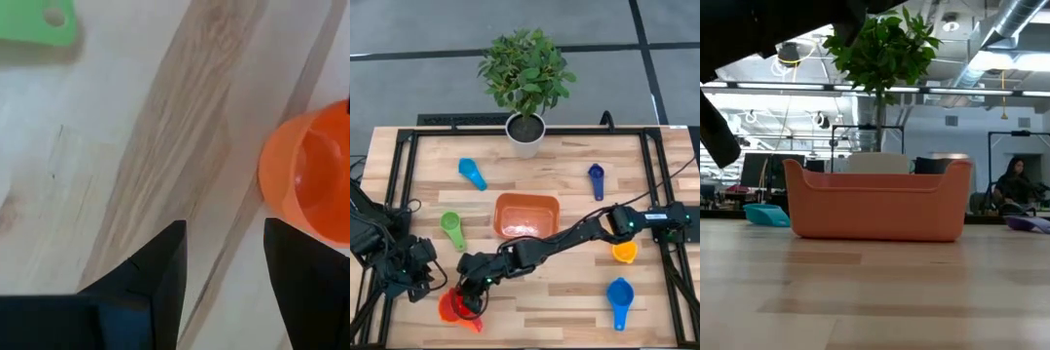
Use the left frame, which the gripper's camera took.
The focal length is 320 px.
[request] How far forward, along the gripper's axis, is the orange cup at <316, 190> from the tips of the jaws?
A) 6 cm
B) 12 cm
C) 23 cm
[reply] B
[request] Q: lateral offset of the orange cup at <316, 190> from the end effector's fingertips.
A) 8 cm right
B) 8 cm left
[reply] A
